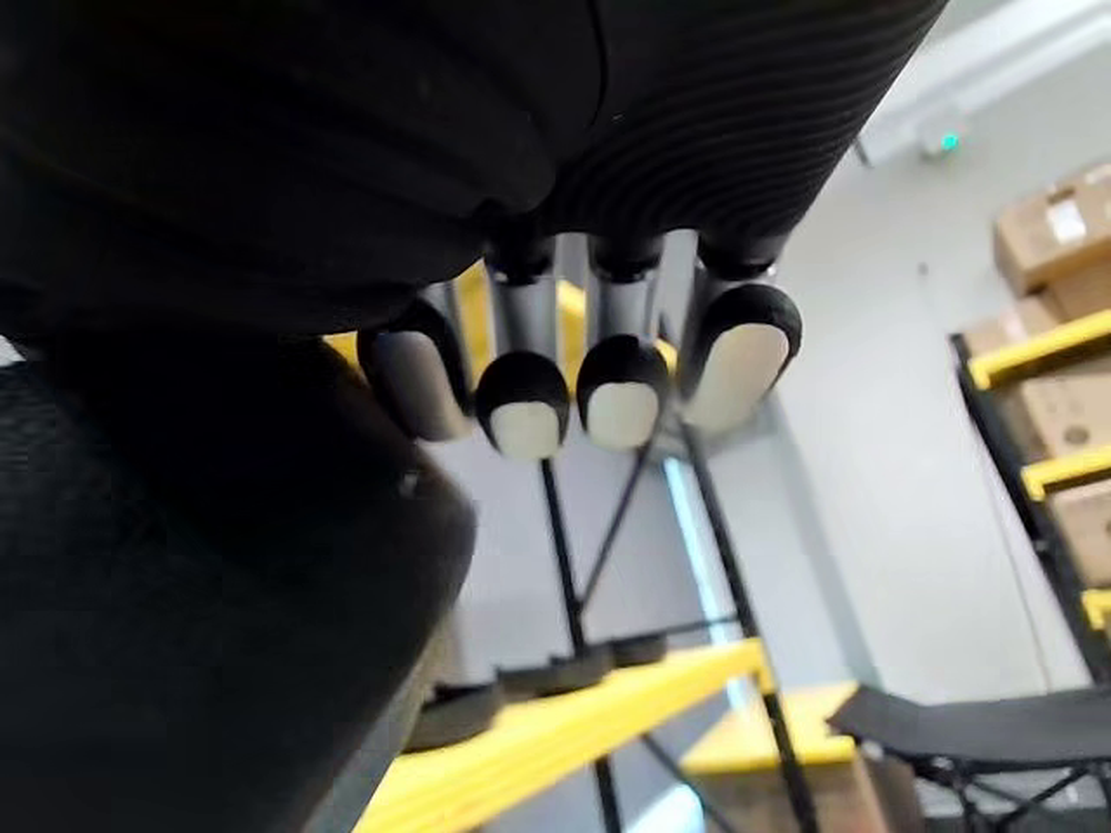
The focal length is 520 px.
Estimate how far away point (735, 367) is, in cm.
10.7
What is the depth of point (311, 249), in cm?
5.6
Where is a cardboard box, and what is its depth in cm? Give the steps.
Pixel: (1051, 235)
Endpoints: (1044, 191), (1077, 271)
Apparent size = √((1077 − 1044)² + (271 − 191)²) = 87 px
Physical size ≈ 24.7 cm
Distance from the camera = focal length × physical size / apparent size = 520 × 24.7 / 87 = 147.6 cm
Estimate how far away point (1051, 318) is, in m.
1.485
